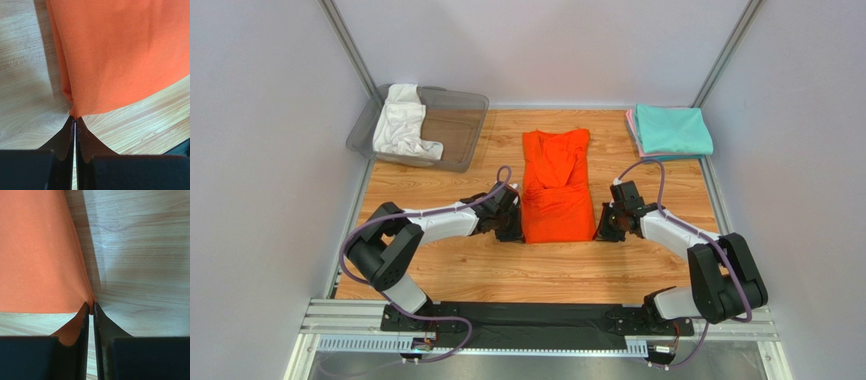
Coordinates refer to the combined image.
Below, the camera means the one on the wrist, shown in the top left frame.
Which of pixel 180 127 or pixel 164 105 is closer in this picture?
pixel 164 105

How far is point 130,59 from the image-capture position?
0.152 m

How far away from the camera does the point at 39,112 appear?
135 mm

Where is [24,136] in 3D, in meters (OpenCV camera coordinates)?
(-0.060, 0.035, 0.138)

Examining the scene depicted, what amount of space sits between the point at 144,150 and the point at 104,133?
109mm

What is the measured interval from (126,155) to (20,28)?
0.098 metres

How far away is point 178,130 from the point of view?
0.305 metres

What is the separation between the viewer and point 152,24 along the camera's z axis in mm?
148

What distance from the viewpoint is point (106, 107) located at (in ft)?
0.546

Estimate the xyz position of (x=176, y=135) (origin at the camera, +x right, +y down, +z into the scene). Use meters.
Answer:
(0.139, 0.070, 0.310)

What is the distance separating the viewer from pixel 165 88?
0.715 ft

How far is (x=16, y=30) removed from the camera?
0.322 ft

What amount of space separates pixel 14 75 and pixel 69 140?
5.9 cm

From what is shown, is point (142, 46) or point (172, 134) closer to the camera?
point (142, 46)

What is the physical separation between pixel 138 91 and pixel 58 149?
127 mm

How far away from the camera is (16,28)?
98 millimetres

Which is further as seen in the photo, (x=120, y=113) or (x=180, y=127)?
(x=180, y=127)
